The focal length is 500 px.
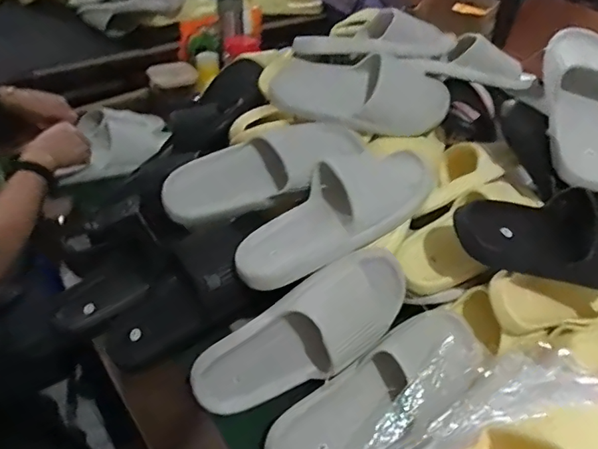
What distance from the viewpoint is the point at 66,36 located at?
1159 millimetres

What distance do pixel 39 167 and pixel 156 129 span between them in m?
0.247

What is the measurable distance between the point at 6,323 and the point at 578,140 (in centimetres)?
90.3

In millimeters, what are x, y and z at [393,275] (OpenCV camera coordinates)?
(110, 59, 581)

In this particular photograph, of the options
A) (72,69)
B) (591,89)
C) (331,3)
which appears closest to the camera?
(591,89)

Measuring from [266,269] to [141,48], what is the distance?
2.688ft

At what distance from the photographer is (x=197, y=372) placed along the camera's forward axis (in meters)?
0.559

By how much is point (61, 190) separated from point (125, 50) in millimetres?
447

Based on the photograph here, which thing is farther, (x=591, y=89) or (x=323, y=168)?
(x=591, y=89)

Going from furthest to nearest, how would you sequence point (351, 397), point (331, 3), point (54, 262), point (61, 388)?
1. point (331, 3)
2. point (61, 388)
3. point (54, 262)
4. point (351, 397)

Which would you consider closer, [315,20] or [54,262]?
[54,262]

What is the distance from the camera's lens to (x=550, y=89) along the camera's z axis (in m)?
0.732

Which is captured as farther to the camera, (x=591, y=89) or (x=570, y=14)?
(x=570, y=14)

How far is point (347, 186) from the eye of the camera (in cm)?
62.5

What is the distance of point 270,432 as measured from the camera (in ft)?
1.732

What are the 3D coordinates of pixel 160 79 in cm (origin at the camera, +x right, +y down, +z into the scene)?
(-30.0, -31.5, 108.2)

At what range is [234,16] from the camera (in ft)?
3.905

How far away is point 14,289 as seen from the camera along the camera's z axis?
0.782 m

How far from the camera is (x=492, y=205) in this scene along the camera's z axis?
22.45 inches

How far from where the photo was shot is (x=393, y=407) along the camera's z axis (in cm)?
50.6

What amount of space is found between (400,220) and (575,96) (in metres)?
0.337

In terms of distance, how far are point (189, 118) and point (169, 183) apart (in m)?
0.265

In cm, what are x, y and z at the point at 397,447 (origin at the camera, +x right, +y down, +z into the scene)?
(10.0, 22.7, 50.8)
